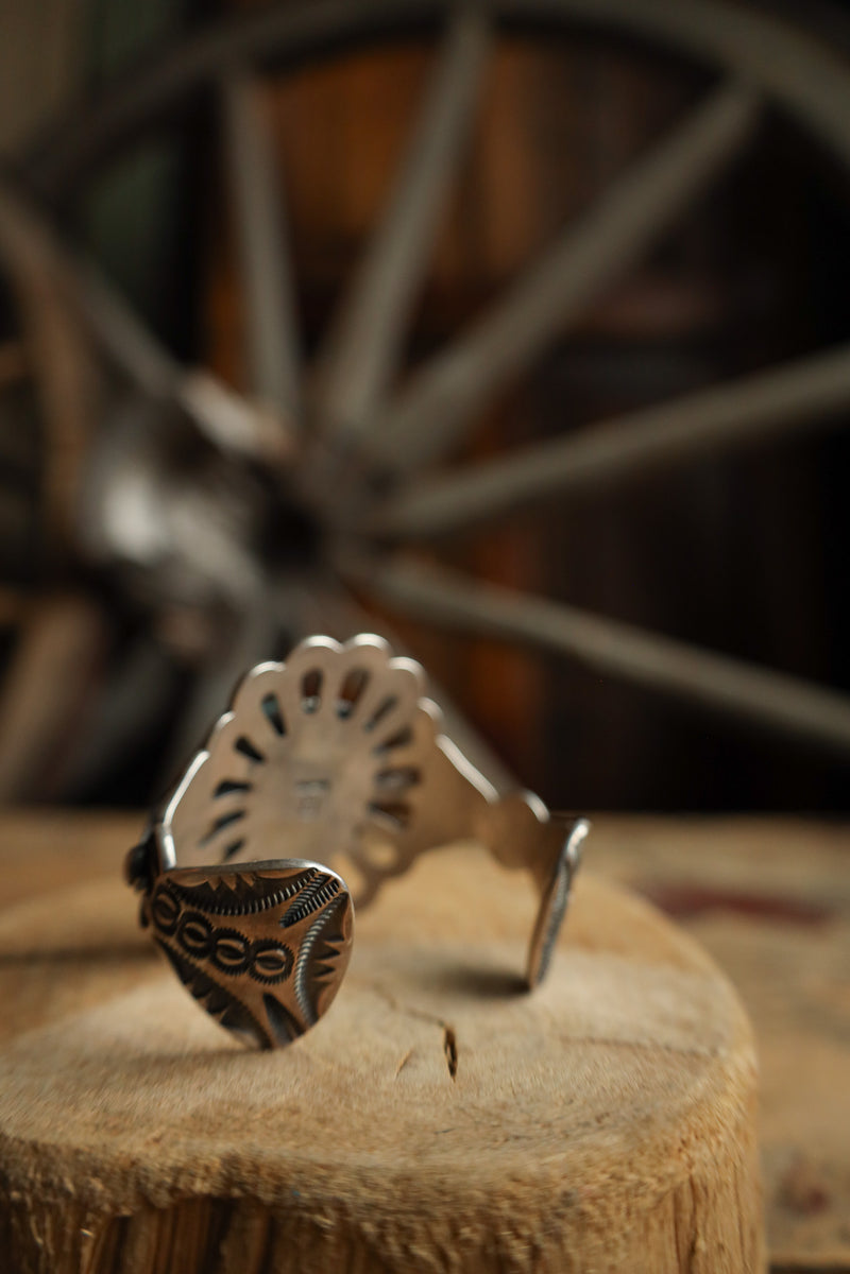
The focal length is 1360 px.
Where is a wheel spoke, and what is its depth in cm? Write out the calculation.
Pixel: (401, 237)
Opposite edges: (332, 432), (477, 12)
Size in the image = √((477 − 332)² + (432 − 12)²) = 444 px
Real size ≈ 36.0 cm
Depth = focal length × real size ÷ size in the image = 1360 × 36.0 ÷ 444 = 110.3 cm
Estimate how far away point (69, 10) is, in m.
1.48
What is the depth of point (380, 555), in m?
1.07
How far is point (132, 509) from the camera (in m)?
0.95
